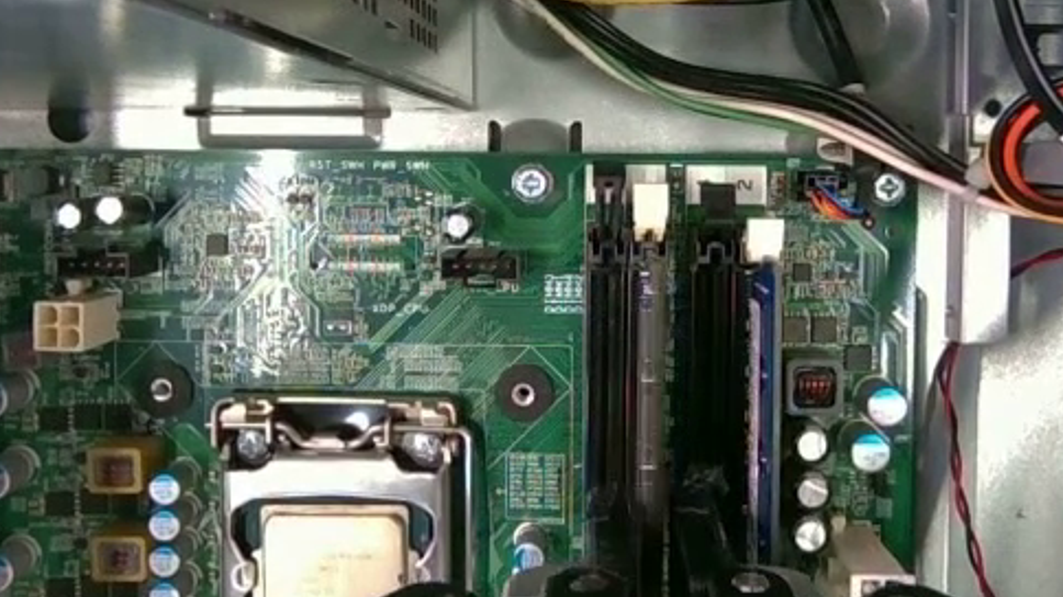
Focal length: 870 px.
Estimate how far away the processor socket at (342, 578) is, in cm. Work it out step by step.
Actual size: about 3.0 cm
Edge pixels: (258, 578), (407, 578)
Apparent size = 407 - 258 = 149 px
Distance = focal length * actual size / apparent size = 870 * 3.0 / 149 = 17.5 cm
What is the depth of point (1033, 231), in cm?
18.9
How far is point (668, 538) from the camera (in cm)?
13.1
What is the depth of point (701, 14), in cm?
18.4
